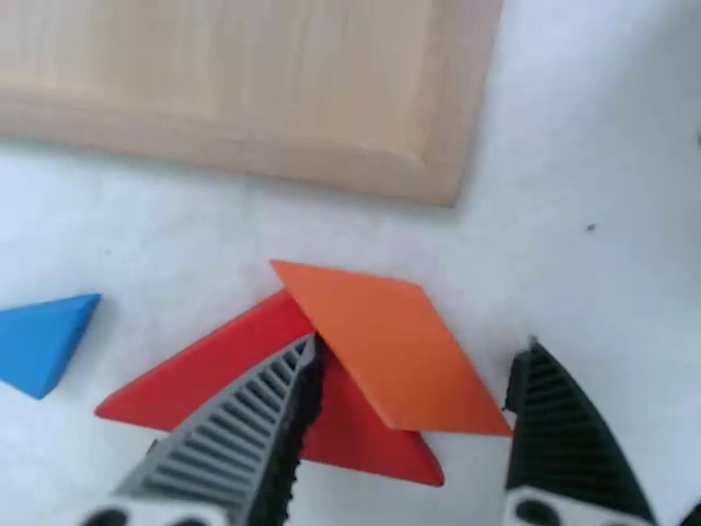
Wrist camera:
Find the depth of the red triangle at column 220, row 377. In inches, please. About 5.1 inches.
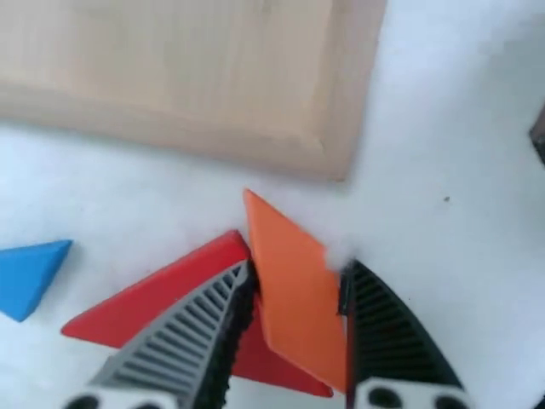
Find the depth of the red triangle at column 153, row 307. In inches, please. About 5.1 inches.
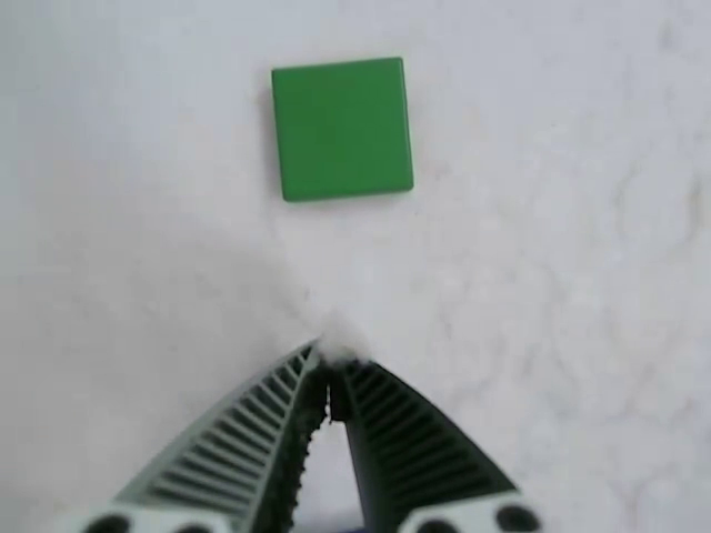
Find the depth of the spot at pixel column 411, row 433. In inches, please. About 3.9 inches.
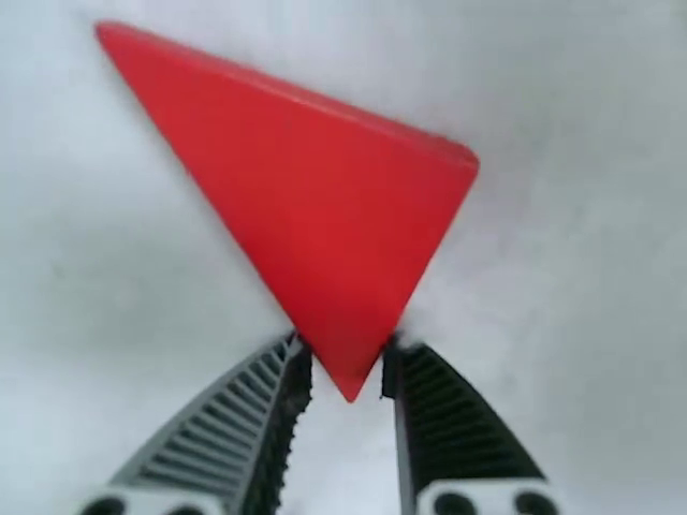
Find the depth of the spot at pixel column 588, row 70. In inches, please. About 3.4 inches.
